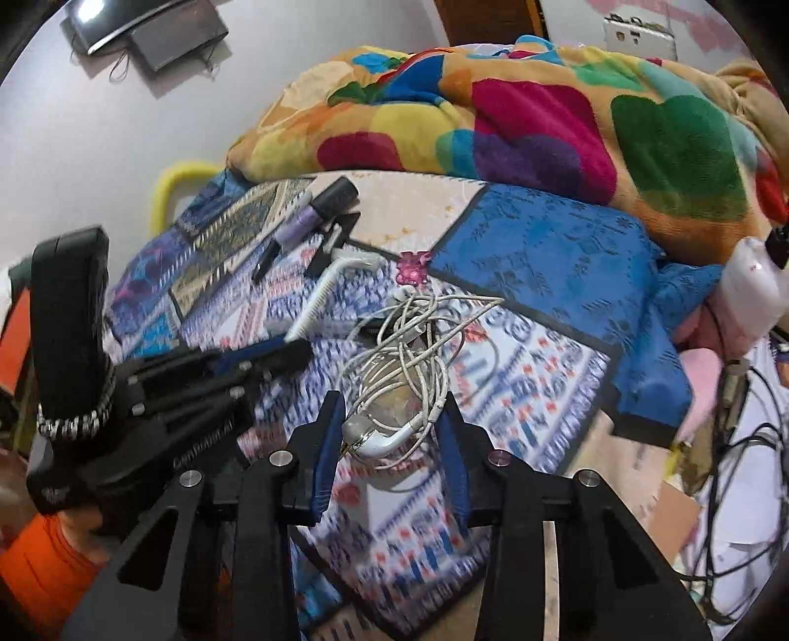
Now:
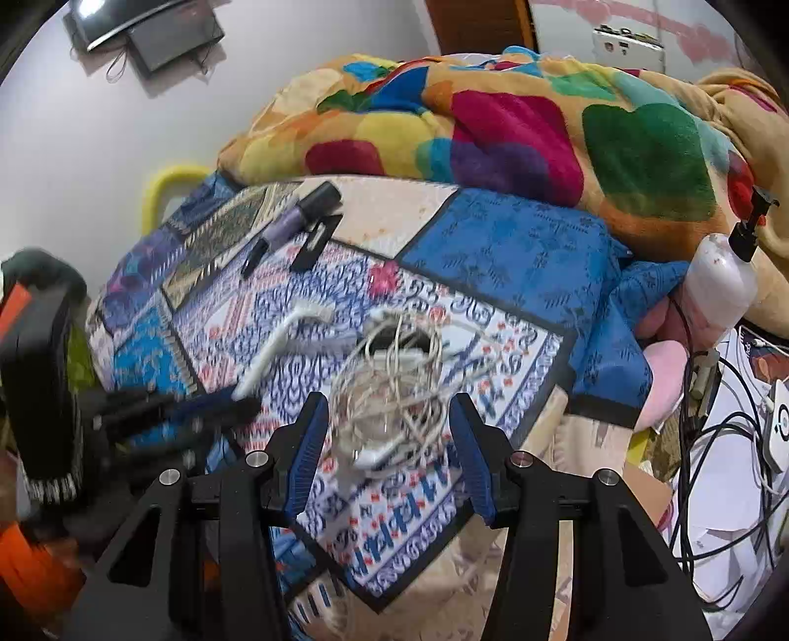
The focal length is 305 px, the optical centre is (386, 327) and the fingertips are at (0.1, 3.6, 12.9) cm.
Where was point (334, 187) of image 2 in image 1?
[350, 183]
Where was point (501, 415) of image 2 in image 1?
[544, 446]
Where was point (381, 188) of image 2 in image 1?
[402, 184]
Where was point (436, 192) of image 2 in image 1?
[462, 188]
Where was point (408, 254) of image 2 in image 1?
[435, 257]
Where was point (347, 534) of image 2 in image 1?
[373, 570]
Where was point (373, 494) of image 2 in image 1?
[402, 530]
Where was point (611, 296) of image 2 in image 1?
[651, 305]
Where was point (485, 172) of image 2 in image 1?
[513, 166]
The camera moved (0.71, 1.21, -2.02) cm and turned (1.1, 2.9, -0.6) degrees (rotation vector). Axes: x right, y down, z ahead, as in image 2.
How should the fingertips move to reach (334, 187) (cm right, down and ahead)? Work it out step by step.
Same point in image 1: (350, 183)
Lens distortion: small
Without the rotation = (350, 183) rotated by (-1.1, -2.9, 0.6) degrees = (336, 189)
Disparity in x = 336 − 334 = 2 px, too small to triangulate
Depth by eye ≈ 27.5 cm
Right of the camera ≈ -5.1 cm
Down from the camera ≈ -13.8 cm
Offset = (right, down, depth) − fingertips = (-5.1, -13.8, 27.5) − (0.1, 3.6, 12.9) = (-5.2, -17.4, 14.6) cm
Would closing now pinch that exact spot? no
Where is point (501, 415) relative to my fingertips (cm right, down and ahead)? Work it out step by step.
Same point in image 1: (544, 446)
Lens distortion: too large to triangulate
Depth by eye ≈ 13.8 cm
Right of the camera ≈ 5.7 cm
Down from the camera ≈ 4.4 cm
Offset = (right, down, depth) − fingertips = (5.7, 4.4, 13.8) − (0.1, 3.6, 12.9) = (5.6, 0.8, 0.9) cm
Would closing now pinch that exact spot? no
